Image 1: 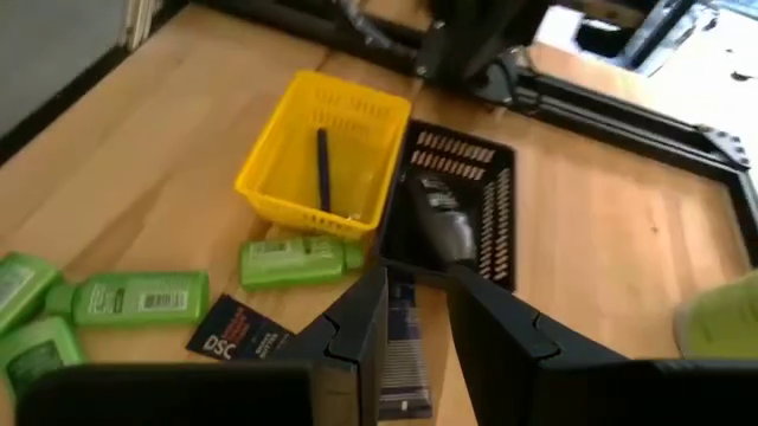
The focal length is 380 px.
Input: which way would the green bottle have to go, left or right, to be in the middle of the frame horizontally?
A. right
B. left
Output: A
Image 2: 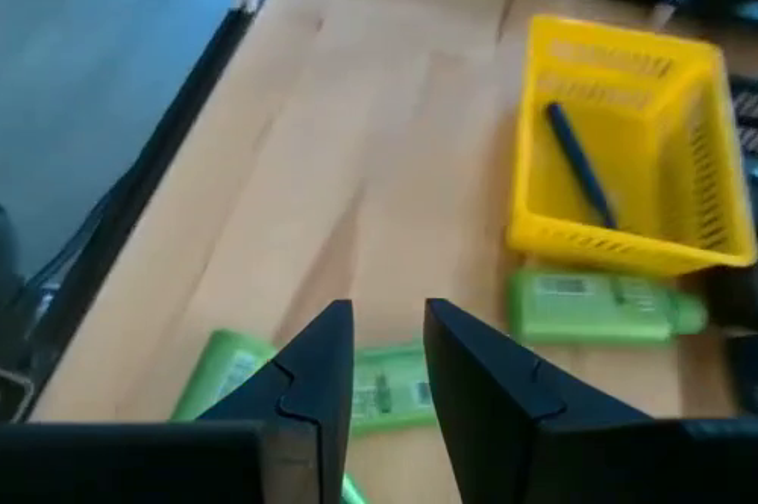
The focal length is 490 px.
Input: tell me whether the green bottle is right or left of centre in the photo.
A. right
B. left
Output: A
